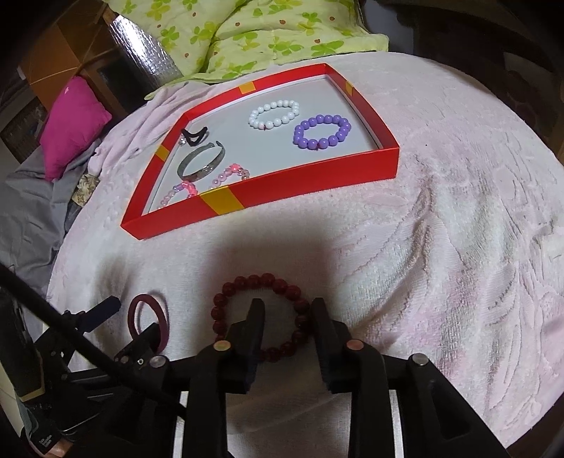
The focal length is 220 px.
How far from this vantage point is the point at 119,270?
201mm

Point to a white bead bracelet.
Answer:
(273, 113)

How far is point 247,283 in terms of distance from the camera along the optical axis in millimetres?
137

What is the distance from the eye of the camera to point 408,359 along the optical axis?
6.9 centimetres

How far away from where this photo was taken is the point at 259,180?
0.144m

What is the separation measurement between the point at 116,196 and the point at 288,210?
347 mm

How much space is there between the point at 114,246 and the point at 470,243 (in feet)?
1.245

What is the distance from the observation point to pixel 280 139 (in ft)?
0.658

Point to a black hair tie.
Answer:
(193, 136)

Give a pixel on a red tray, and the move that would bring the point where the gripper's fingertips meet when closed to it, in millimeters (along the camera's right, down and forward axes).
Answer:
(282, 183), offset (-4, -82, 20)

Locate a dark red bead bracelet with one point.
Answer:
[262,313]

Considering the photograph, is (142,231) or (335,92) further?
(335,92)

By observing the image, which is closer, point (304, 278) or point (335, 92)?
point (304, 278)

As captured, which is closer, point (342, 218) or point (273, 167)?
point (342, 218)

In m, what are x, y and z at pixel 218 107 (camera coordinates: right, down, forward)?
(-0.117, -0.247, 0.306)

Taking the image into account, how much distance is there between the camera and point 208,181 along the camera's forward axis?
0.202 metres

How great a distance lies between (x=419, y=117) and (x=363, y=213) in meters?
0.166

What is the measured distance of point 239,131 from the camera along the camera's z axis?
0.235m

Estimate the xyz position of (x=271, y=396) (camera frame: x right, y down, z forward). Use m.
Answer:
(-0.008, 0.083, 0.101)

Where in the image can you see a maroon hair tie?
[150,322]

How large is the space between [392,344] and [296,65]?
0.566 meters

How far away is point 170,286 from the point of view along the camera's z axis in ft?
0.532

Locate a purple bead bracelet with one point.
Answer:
[322, 132]
